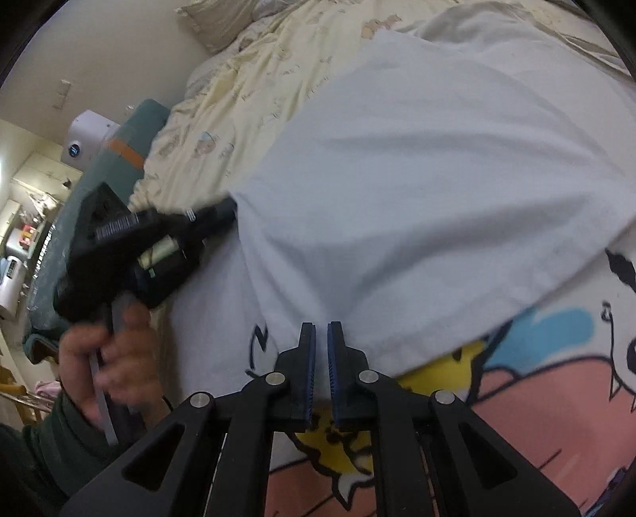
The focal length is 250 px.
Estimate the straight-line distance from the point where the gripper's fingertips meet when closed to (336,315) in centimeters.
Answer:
1.4

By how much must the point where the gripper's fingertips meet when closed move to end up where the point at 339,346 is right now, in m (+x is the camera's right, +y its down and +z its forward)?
(0.008, -0.003, -0.030)

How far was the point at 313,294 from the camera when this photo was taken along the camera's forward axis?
5.53 inches

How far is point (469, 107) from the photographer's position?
0.127m

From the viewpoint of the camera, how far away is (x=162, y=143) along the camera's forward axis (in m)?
0.470

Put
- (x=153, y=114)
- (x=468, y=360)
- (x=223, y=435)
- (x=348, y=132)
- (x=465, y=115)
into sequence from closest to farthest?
(x=223, y=435)
(x=468, y=360)
(x=465, y=115)
(x=348, y=132)
(x=153, y=114)

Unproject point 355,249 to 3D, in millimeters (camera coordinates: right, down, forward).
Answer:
(21, -9, 131)

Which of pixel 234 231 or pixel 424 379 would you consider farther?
pixel 234 231

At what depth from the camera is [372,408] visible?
0.067 meters

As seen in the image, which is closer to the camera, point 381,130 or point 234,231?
point 381,130

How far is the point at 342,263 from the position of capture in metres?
0.134

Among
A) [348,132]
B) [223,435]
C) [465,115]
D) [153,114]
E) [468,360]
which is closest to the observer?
[223,435]

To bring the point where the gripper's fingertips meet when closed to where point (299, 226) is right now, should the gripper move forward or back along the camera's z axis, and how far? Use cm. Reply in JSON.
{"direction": "forward", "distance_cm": 3.0}

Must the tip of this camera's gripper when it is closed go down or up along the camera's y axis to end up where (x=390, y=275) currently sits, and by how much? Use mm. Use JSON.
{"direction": "up", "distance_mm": 31}

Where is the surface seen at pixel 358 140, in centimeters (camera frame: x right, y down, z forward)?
(3.1, -9.3, 16.5)

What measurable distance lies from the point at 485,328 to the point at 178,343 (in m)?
0.271

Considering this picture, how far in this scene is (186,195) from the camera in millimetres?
328

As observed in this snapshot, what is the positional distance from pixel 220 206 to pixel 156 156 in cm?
44.8

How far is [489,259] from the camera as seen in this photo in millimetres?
102

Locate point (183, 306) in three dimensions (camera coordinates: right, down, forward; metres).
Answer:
(-0.143, 0.044, 0.234)

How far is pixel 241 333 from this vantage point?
18.1cm

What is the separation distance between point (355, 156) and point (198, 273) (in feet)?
0.592

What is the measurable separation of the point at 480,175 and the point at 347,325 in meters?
0.117

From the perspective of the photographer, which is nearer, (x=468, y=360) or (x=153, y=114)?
(x=468, y=360)

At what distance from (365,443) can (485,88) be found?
27.0cm

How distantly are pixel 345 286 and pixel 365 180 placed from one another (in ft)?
0.238

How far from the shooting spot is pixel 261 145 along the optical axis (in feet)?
0.921
